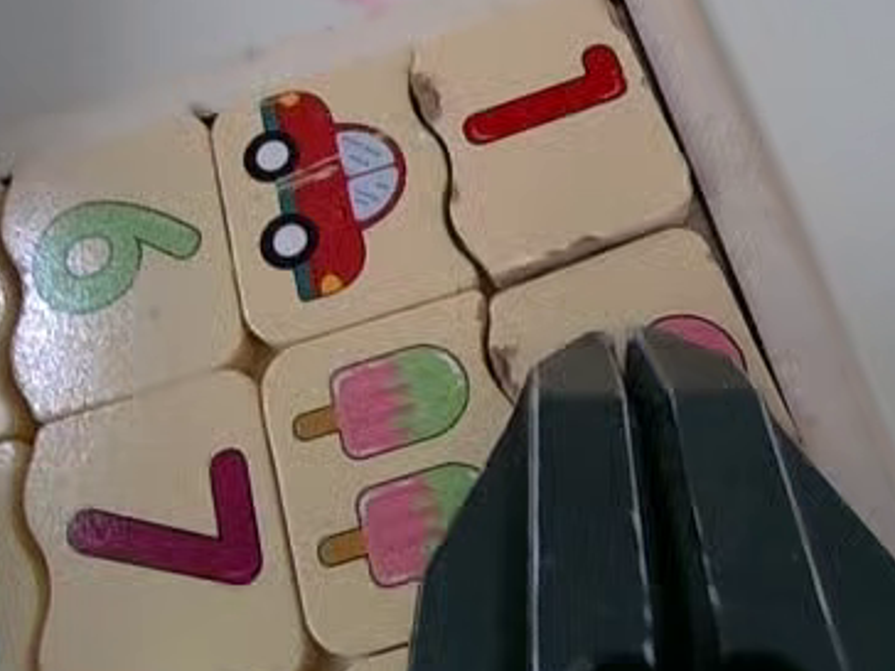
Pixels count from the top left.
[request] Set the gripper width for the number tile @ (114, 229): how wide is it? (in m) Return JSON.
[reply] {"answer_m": 0.027}
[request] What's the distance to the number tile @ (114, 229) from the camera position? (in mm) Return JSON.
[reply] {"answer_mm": 120}
